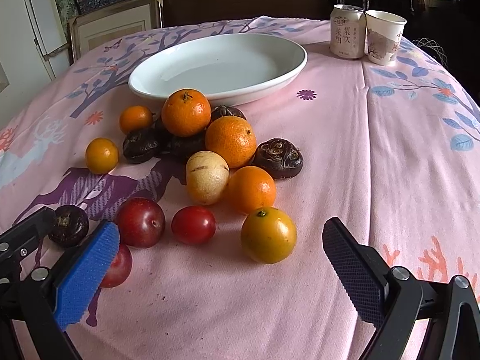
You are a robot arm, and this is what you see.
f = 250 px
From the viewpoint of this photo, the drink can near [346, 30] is 34.5 cm away.
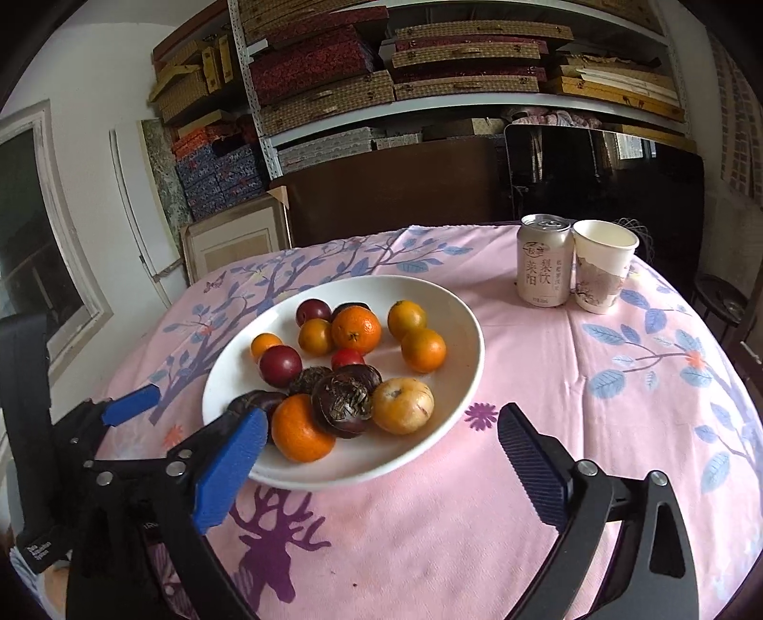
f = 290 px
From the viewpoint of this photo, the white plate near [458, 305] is 26.2 cm away.
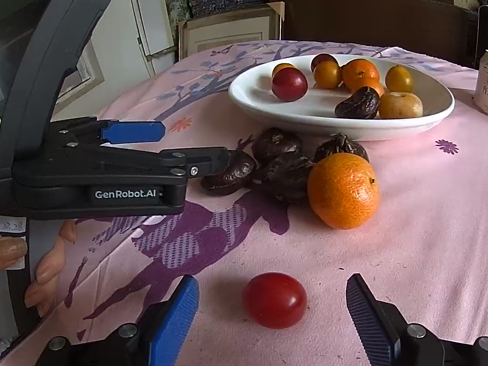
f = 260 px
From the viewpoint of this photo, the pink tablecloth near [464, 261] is 13.3 cm away.
